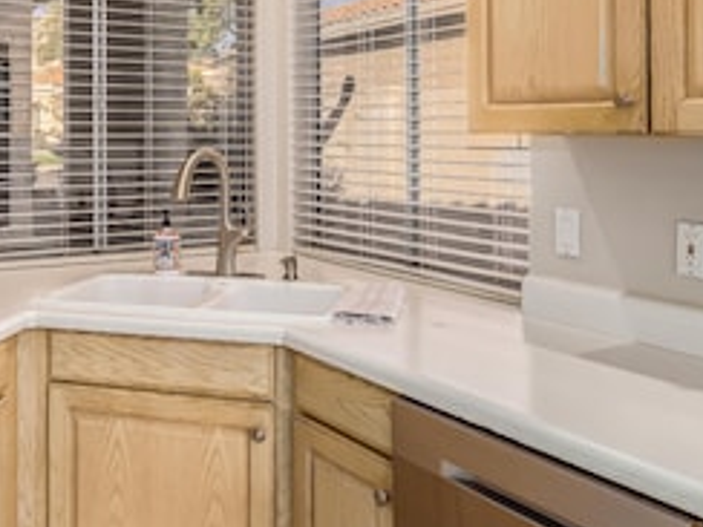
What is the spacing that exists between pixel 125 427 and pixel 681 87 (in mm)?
1530

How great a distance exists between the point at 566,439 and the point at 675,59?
661mm

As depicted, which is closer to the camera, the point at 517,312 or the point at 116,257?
the point at 517,312

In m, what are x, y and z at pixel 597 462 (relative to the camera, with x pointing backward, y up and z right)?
(-1.41, -0.28, 0.35)

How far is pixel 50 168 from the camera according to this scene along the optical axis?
294 cm

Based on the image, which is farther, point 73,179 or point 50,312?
point 73,179

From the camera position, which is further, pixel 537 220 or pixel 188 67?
pixel 188 67

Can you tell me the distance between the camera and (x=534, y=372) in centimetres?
180

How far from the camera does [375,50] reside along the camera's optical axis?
9.61ft

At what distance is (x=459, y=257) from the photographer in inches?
106

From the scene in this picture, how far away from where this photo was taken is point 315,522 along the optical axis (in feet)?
7.04

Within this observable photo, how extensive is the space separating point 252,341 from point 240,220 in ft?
4.03

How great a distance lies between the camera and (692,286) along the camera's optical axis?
1968 mm

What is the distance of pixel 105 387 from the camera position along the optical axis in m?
2.30

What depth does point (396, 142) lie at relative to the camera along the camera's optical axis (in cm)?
289

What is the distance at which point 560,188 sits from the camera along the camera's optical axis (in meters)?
2.23

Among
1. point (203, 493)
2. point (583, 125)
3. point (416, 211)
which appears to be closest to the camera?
point (583, 125)

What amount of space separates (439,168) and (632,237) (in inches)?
29.9

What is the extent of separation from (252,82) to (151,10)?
1.55 feet

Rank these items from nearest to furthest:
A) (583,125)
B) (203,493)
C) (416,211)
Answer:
1. (583,125)
2. (203,493)
3. (416,211)

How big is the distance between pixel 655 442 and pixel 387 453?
0.62 meters

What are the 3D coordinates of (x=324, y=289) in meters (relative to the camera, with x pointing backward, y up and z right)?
(-2.66, -0.07, -0.09)

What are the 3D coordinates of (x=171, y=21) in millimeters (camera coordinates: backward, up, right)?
(-3118, 886, -661)
